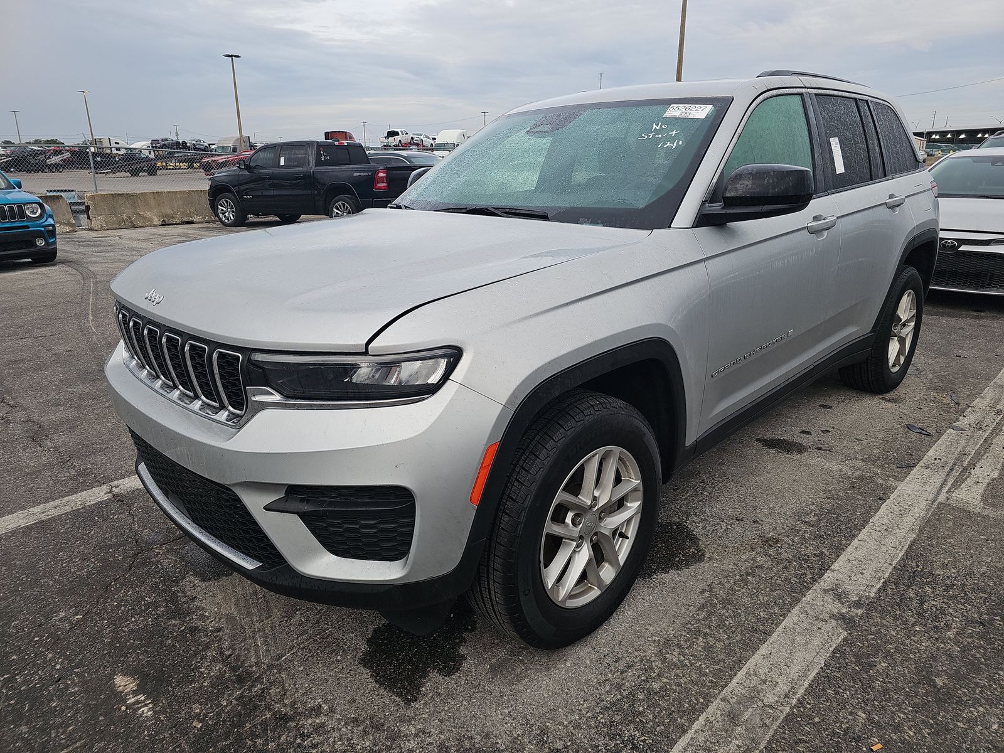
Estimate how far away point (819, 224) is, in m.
2.724
